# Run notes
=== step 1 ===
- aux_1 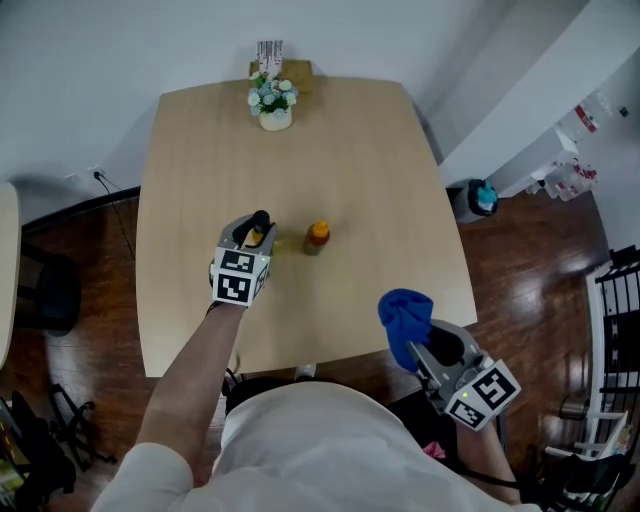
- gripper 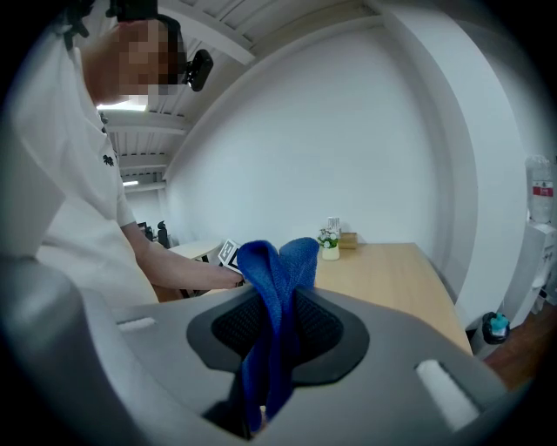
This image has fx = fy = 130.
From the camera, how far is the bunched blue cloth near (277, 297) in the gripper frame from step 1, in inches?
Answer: Approx. 3.4 inches.
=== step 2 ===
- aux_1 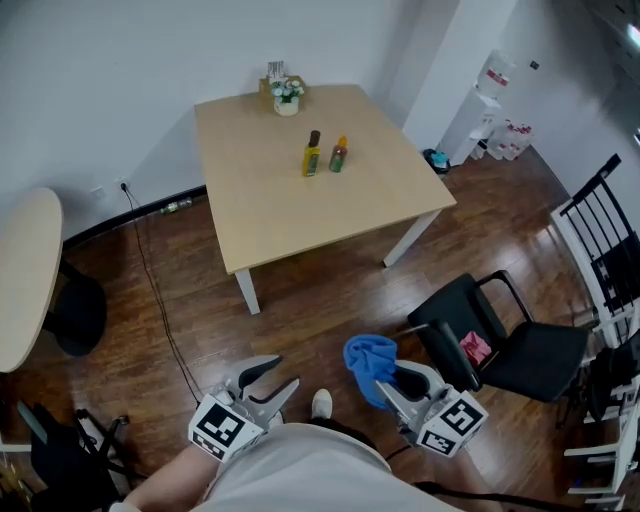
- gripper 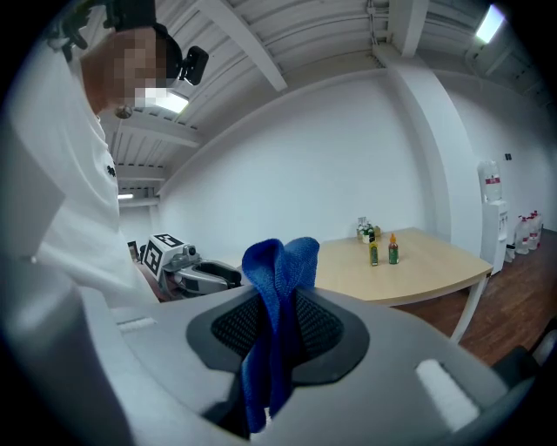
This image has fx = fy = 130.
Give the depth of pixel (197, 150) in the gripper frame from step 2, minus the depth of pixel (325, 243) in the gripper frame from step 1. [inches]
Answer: 51.8 inches.
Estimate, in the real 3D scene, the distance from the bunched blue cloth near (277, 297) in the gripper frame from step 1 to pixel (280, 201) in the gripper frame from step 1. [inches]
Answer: Approx. 44.0 inches.
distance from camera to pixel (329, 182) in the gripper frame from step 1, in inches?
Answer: Approx. 35.9 inches.
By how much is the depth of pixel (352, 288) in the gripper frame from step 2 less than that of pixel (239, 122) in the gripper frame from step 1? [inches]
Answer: 28.5 inches.
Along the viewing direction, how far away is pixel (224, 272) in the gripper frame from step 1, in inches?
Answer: Approx. 13.1 inches.
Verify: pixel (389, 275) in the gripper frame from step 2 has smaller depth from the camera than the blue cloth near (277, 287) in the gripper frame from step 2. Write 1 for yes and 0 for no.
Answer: 0
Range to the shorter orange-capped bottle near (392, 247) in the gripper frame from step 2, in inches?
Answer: Approx. 22.8 inches.
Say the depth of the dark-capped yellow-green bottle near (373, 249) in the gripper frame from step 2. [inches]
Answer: Approx. 25.0 inches.
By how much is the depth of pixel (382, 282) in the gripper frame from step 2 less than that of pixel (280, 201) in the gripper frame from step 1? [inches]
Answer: 27.4 inches.
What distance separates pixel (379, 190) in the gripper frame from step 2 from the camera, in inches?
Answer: Approx. 44.1 inches.
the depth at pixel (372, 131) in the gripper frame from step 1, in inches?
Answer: Approx. 26.0 inches.
